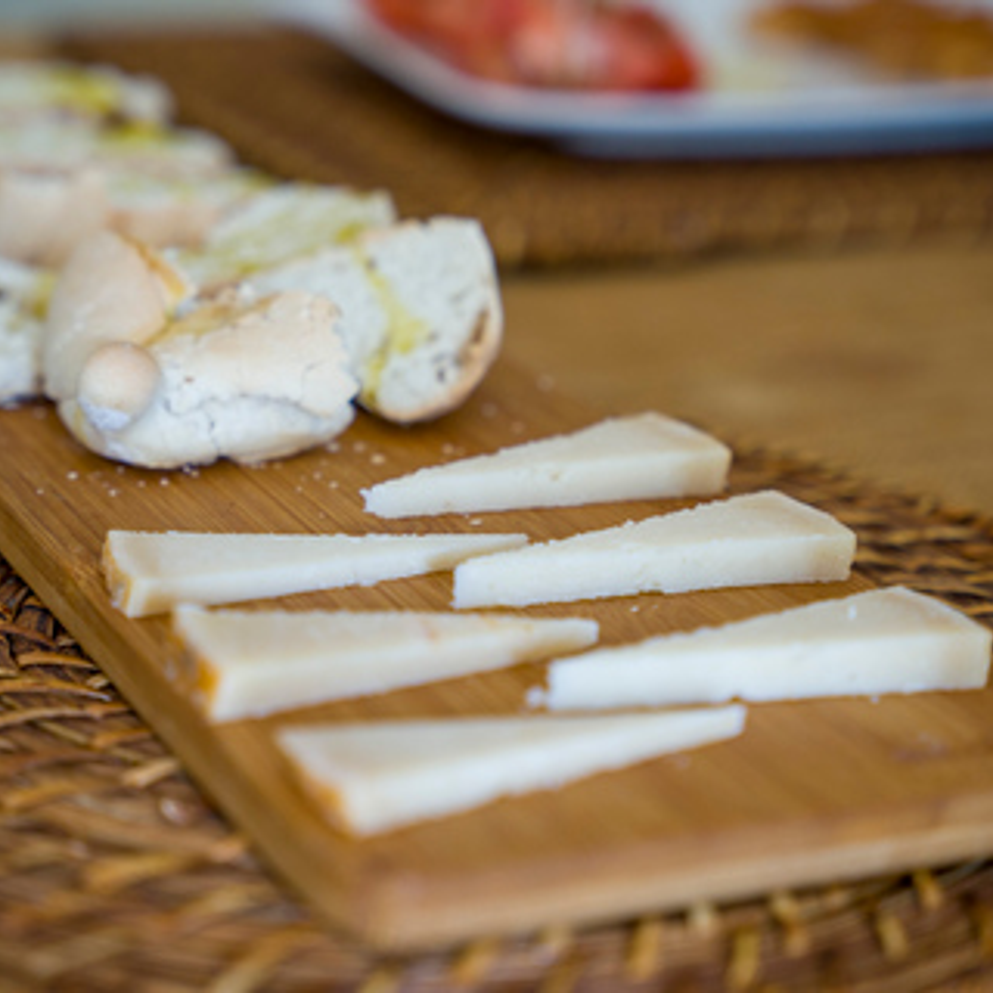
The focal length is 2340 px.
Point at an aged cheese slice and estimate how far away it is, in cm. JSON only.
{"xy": [479, 758], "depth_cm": 39.9}
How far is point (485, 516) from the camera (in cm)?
51.6
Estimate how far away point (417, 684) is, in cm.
43.6
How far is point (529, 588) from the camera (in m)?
0.47
